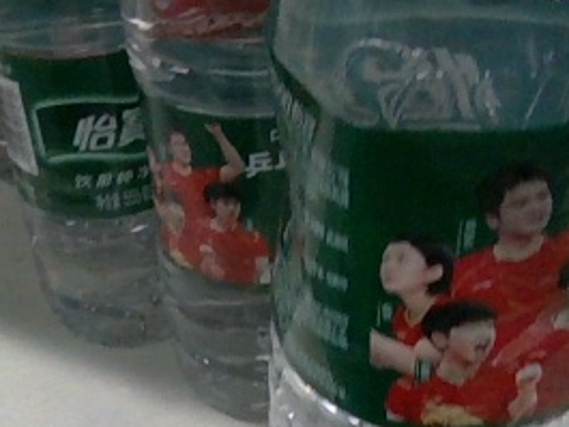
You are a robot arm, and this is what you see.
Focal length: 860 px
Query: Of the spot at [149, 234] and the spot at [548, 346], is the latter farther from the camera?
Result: no
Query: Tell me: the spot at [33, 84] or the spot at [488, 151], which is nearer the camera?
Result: the spot at [488, 151]
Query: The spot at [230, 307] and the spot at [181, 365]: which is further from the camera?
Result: the spot at [181, 365]
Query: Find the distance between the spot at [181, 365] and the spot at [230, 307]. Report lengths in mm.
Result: 49 mm
